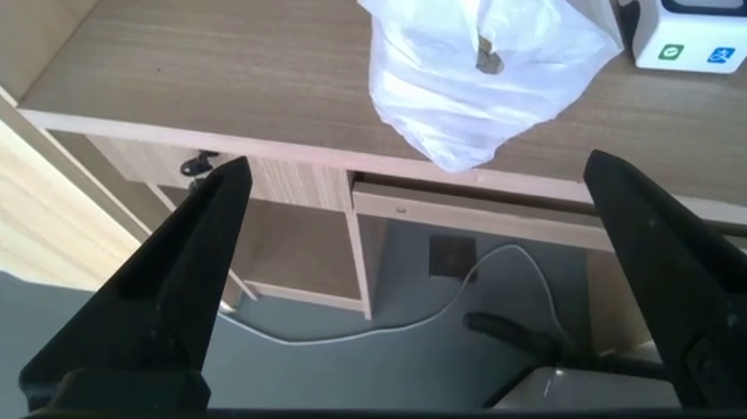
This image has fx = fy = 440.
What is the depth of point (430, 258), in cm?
103.3
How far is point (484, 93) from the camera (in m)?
0.312
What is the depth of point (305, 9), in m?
0.470
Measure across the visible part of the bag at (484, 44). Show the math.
Actual size ≈ 20.0 cm
Endpoints: (370, 60), (617, 27)
Size in pixels = √((617 - 370)² + (60 - 27)²) = 249 px
